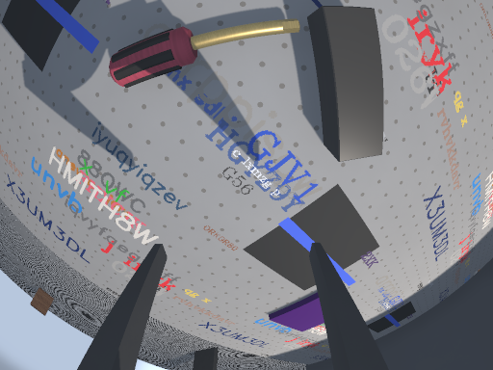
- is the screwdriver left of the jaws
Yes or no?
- yes
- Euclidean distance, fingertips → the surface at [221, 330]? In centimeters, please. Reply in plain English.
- I'd put it at 28.1 cm.
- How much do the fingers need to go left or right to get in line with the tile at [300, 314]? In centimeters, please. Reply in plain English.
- From here, 8.3 cm right.
